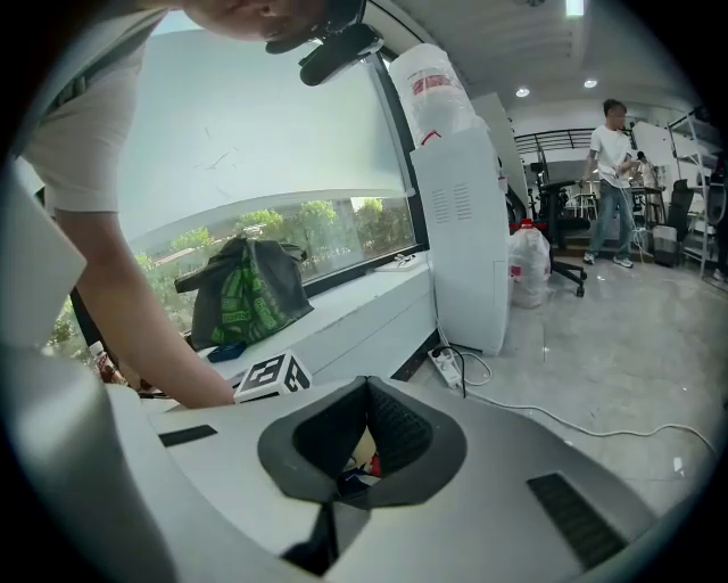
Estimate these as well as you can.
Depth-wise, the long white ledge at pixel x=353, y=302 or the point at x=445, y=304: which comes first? The long white ledge at pixel x=353, y=302
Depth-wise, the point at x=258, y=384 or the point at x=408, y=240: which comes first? The point at x=258, y=384
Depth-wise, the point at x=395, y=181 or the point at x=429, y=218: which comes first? The point at x=429, y=218
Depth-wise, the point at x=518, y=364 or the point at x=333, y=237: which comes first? The point at x=518, y=364
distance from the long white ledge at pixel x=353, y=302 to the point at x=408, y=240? About 0.887 metres
